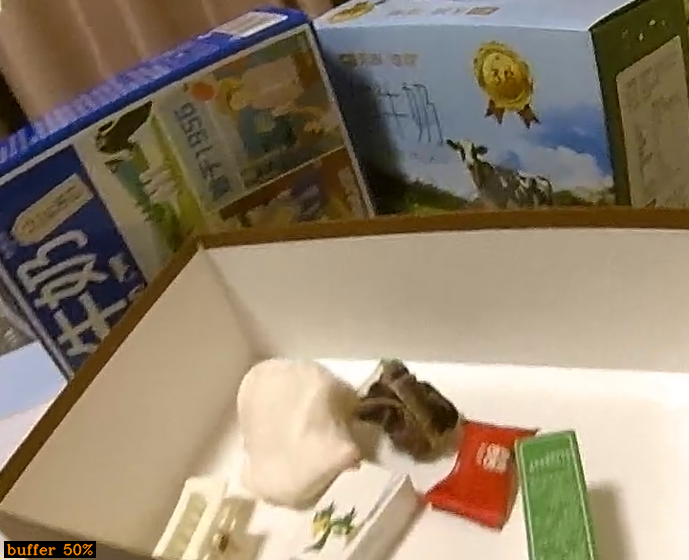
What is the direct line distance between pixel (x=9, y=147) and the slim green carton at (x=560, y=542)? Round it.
43 centimeters.
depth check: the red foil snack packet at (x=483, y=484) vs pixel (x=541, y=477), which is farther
The red foil snack packet at (x=483, y=484).
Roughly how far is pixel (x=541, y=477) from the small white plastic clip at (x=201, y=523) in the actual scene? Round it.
21 centimeters.
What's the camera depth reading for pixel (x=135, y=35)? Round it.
138 centimeters.
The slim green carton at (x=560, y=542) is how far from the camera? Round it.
28 centimeters.
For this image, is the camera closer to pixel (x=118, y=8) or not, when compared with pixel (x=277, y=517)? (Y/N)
N.
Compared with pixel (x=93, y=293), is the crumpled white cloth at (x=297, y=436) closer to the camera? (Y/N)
Y.
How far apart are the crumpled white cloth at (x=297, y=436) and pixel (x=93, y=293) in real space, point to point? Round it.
20 centimeters.
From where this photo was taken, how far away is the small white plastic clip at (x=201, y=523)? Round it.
41 centimeters.
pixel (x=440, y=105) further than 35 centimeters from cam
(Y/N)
Y.
